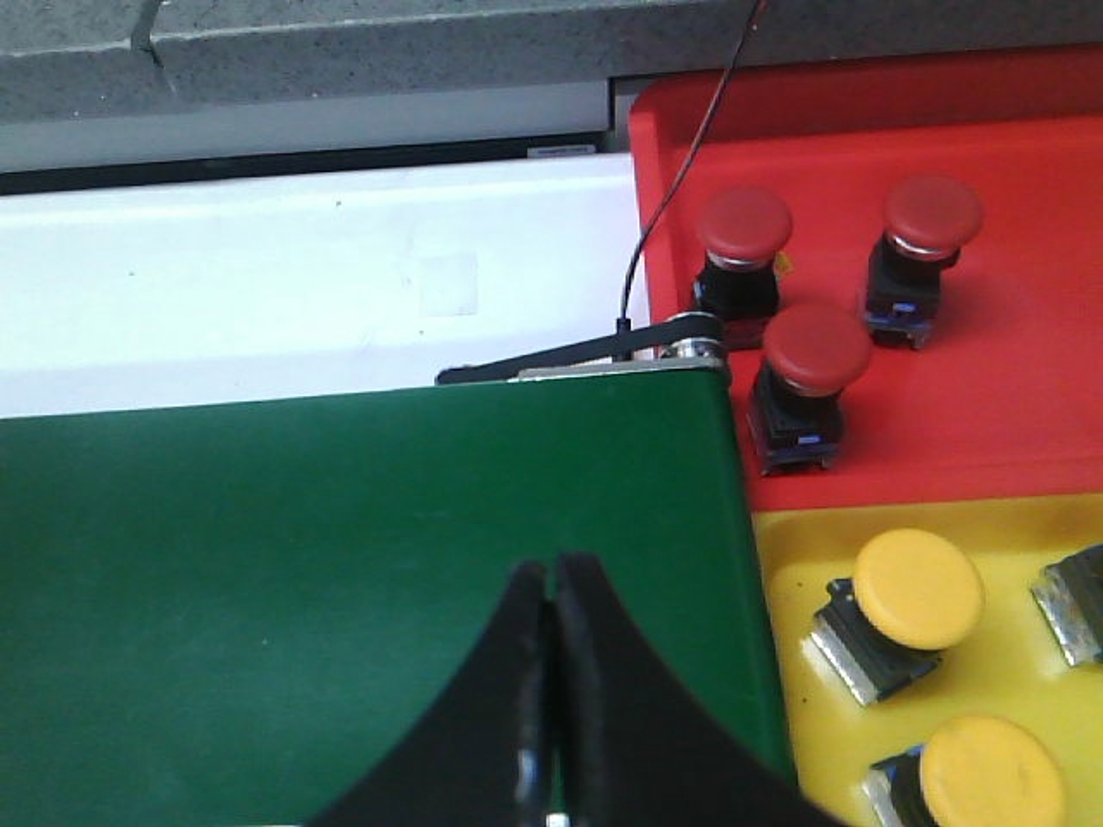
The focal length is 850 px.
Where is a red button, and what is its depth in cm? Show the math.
Pixel: (817, 345)
Endpoints: (783, 311), (851, 379)
Apparent span = √((851 - 783)² + (379 - 311)²) = 96 px
True span ≈ 3.5 cm
Depth = focal length · true span / apparent span = 850 · 3.5 / 96 = 31.0 cm
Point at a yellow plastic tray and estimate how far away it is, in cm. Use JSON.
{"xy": [1009, 672], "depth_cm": 31.5}
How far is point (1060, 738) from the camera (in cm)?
30.3
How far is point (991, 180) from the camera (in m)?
0.443
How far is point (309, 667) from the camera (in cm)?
26.8
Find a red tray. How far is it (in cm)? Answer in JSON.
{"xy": [990, 412], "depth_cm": 37.1}
